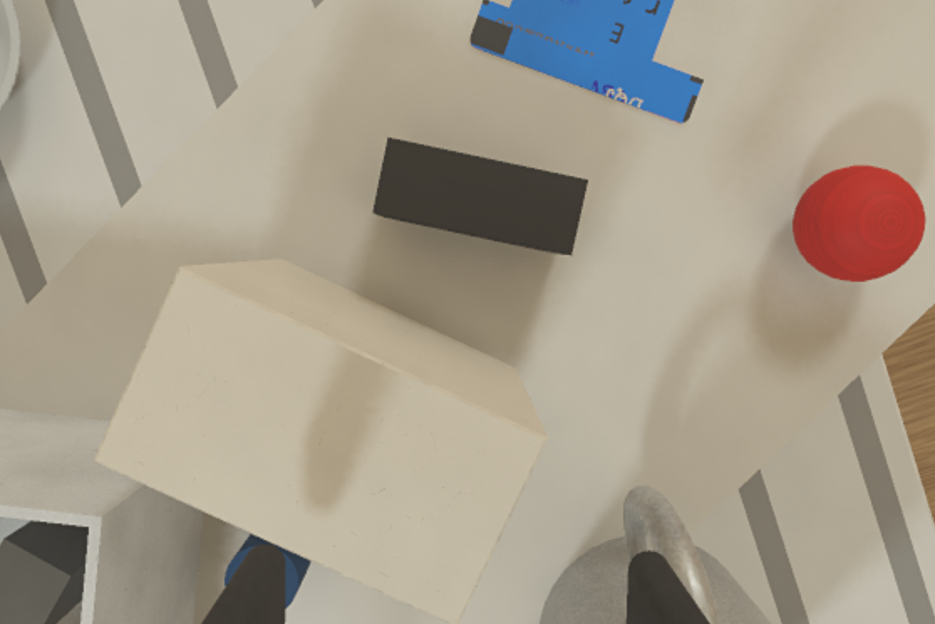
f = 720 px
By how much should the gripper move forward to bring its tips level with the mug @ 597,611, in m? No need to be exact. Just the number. 0.08
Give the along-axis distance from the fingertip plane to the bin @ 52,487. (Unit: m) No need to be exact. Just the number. 0.05
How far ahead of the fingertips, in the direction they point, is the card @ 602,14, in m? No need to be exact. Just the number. 0.12
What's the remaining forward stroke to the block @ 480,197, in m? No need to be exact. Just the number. 0.08
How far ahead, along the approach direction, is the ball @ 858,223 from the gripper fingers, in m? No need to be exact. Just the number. 0.08
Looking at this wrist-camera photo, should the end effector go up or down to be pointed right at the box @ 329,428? up
